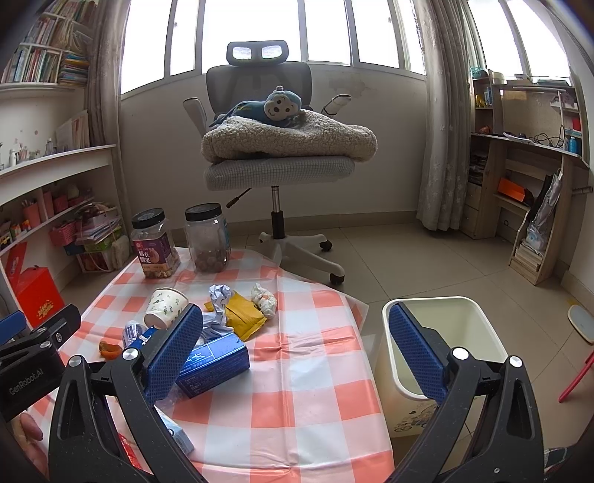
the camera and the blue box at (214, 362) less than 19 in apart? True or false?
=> True.
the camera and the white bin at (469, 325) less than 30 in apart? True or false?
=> True.
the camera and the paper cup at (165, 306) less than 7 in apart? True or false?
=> False.
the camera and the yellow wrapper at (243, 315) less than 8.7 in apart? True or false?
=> False.
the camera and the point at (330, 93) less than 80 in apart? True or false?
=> True.
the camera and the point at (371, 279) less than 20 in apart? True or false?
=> False.
